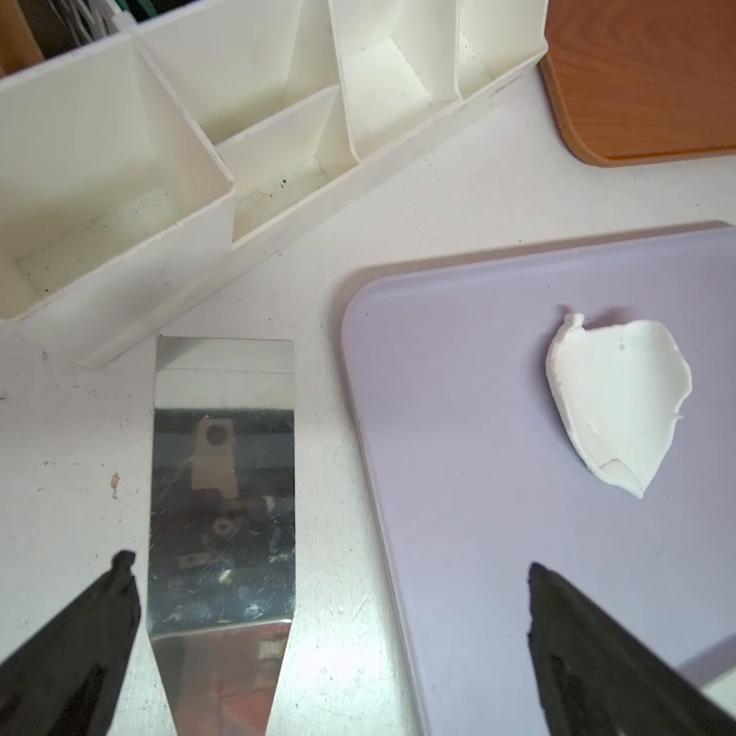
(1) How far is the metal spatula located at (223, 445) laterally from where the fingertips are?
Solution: 5 centimeters left.
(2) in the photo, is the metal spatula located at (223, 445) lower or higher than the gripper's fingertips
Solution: Higher.
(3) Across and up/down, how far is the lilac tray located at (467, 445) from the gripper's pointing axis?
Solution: 9 centimeters right, then 6 centimeters down.
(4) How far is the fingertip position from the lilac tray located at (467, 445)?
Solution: ~17 centimeters.
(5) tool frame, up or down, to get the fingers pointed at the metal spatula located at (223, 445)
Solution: Down.
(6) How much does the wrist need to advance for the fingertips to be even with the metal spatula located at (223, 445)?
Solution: ~11 centimeters.
